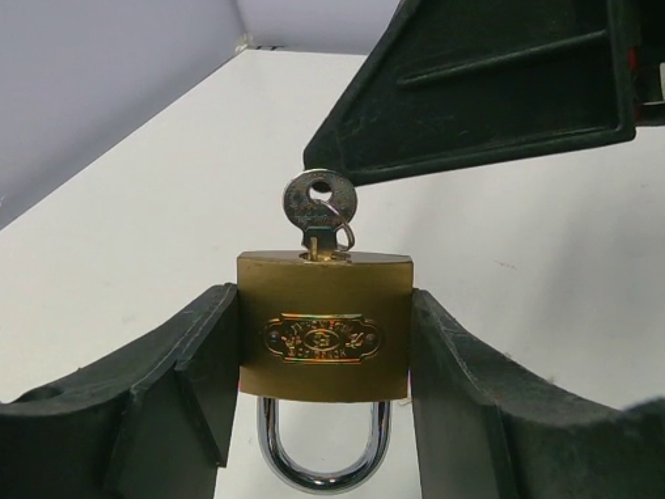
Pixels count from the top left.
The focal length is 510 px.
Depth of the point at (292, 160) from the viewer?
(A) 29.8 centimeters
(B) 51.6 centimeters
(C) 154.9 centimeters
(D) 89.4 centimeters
(B) 51.6 centimeters
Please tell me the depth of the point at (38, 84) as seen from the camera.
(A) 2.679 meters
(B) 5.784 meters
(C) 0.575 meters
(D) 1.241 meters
(C) 0.575 meters
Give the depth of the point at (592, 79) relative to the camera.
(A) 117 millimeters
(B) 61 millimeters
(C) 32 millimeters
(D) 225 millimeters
(A) 117 millimeters
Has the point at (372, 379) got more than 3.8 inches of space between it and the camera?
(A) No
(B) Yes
(B) Yes
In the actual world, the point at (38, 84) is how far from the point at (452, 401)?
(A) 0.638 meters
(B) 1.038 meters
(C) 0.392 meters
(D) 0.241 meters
(A) 0.638 meters
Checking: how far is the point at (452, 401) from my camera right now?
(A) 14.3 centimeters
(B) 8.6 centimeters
(B) 8.6 centimeters
